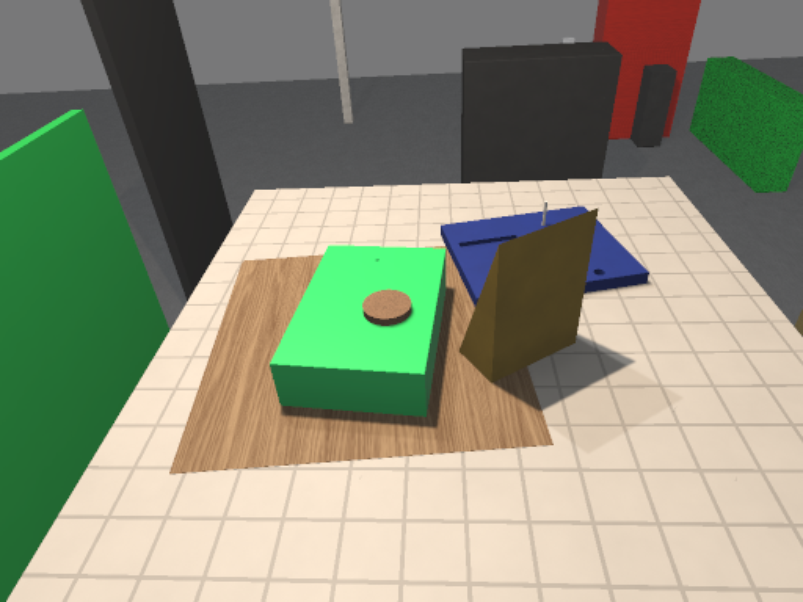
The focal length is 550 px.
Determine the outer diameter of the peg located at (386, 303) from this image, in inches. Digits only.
2.0

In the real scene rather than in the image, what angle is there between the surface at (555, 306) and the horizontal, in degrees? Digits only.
90

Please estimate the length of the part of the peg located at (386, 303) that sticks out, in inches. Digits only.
0.4

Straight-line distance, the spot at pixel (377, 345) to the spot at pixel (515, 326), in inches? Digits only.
5.3

